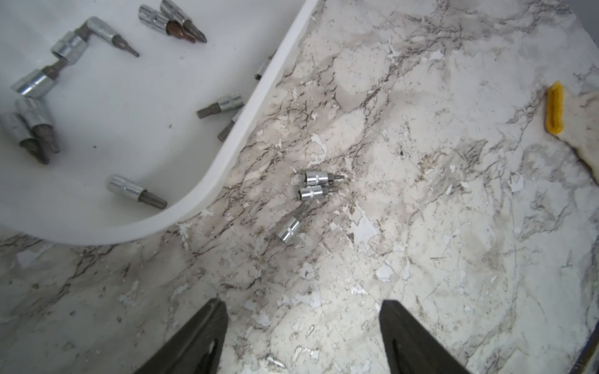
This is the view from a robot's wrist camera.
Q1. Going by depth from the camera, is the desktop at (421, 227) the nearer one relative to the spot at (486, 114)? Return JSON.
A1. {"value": true}

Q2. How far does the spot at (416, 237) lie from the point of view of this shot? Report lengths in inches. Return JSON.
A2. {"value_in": 7.3}

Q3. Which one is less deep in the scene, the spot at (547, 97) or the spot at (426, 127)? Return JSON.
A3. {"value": "spot at (426, 127)"}

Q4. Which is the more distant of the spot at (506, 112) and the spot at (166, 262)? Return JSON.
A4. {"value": "spot at (506, 112)"}

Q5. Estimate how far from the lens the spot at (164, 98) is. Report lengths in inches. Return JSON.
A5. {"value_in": 6.1}

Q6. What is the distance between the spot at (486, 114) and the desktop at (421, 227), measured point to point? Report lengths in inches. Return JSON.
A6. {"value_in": 6.1}

